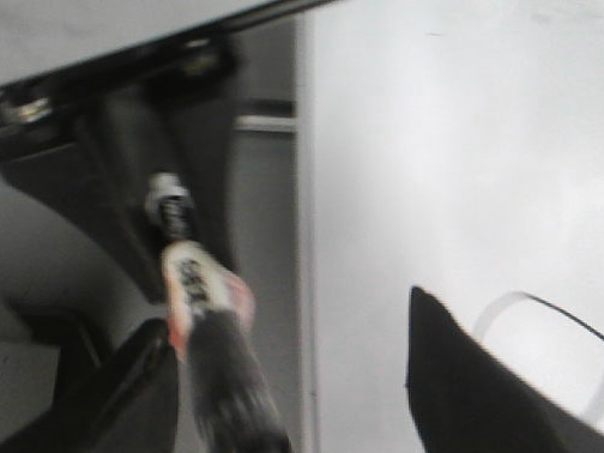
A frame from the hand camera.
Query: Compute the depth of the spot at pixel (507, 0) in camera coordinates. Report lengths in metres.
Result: 0.392 metres.
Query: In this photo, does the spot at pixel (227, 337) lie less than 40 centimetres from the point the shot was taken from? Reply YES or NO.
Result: YES
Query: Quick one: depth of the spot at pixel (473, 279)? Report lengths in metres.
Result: It's roughly 0.373 metres from the lens.
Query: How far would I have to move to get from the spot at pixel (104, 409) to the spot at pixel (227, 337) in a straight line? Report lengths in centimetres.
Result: I get 7.7 centimetres.
